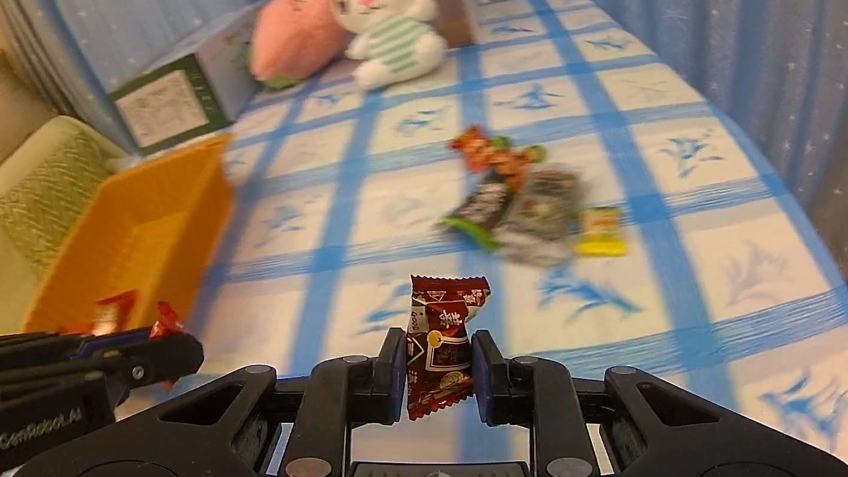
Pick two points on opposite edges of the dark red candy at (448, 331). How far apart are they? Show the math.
True span ≈ 4.1 cm
Edge pixels: (447, 407), (449, 278)
Apparent span = √((449 − 447)² + (407 − 278)²) = 129 px
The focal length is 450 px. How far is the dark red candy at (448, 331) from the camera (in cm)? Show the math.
Depth = focal length × true span ÷ apparent span = 450 × 4.1 ÷ 129 = 14.3 cm
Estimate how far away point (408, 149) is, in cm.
40.9
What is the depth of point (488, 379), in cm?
9.9
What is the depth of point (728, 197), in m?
0.27
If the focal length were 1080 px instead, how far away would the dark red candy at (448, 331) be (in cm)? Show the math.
Depth = focal length × true span ÷ apparent span = 1080 × 4.1 ÷ 129 = 34.3 cm
